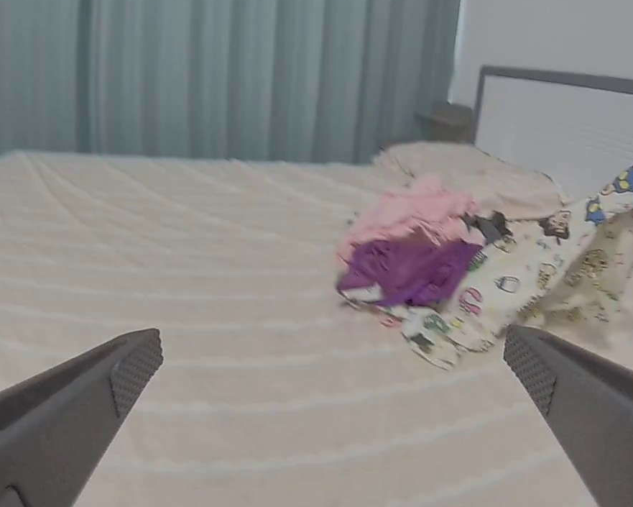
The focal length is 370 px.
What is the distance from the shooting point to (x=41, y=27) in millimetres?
1229

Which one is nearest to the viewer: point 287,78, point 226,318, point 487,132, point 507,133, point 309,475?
point 309,475

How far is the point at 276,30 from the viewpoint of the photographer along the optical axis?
1.422 metres

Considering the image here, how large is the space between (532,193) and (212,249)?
2.992 ft

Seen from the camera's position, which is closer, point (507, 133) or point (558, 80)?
point (558, 80)

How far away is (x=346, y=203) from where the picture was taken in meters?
1.073

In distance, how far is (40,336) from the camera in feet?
1.610

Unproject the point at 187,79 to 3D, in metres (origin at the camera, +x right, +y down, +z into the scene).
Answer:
(-0.579, -0.737, 1.464)

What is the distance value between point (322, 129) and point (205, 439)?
150.5 centimetres

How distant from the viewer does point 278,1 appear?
4.461 feet

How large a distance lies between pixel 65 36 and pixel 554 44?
1997 mm

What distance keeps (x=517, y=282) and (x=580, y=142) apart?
28.91 inches

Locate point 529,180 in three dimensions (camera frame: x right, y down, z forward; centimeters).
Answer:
(66.6, -19.8, 104.6)

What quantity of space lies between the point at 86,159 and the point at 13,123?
64.7cm

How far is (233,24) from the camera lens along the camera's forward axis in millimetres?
1379

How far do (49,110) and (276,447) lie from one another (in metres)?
1.754

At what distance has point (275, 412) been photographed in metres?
0.452

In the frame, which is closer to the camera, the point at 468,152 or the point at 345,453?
the point at 345,453

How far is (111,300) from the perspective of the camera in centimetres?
59.2

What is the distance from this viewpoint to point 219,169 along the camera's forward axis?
127.6cm

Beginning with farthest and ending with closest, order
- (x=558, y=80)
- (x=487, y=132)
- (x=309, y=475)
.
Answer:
(x=487, y=132) → (x=558, y=80) → (x=309, y=475)

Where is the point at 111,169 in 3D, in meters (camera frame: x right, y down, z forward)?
(-0.710, -0.257, 1.168)

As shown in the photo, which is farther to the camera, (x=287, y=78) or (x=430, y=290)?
(x=287, y=78)
